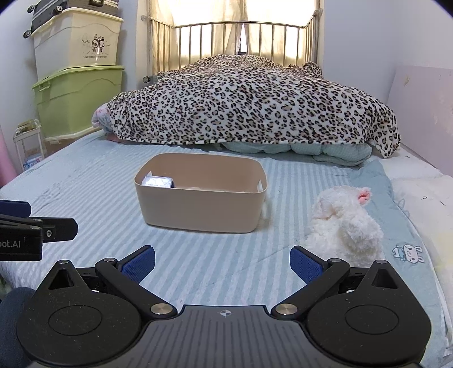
**Which of the image's two halves, left or right, should you print if you want the silver packet near (157, 181) in the print?
1) right
2) left**
2)

**Which half, top or bottom, does the white plush toy occupy after the frame is given a three-quarter turn clockwise?
1) top
2) bottom**
1)

**The arm sets a ruler down so it separates the silver packet near (157, 181) from the white plush toy. Which side of the ruler is the silver packet near (157, 181) on in the image, right or left?
1) right
2) left**
2)

